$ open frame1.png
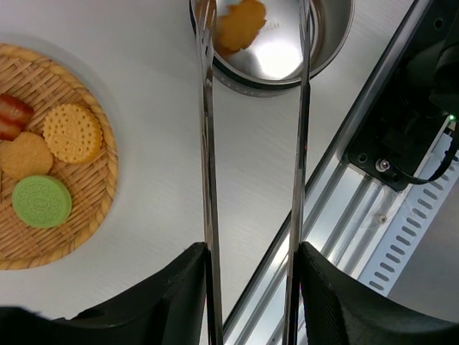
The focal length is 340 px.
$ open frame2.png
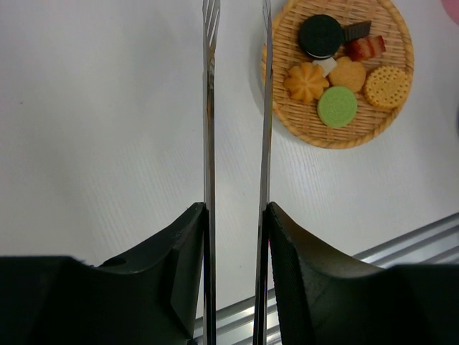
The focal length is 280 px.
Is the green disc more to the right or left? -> right
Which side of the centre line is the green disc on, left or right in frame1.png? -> left
